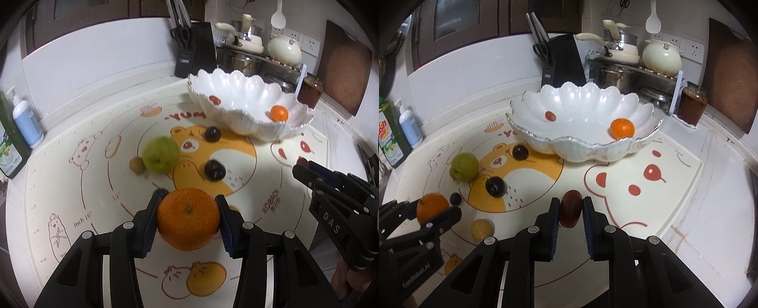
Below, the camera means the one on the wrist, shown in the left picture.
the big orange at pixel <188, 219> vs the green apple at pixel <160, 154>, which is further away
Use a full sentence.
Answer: Comparing the big orange at pixel <188, 219> with the green apple at pixel <160, 154>, the object at greater depth is the green apple.
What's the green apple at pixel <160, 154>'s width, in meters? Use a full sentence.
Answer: The physical width of the green apple at pixel <160, 154> comes out to 0.046 m.
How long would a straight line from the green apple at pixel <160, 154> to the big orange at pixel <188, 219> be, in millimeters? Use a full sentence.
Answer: In the real scene, the green apple at pixel <160, 154> and the big orange at pixel <188, 219> are separated by 101 mm, point to point.
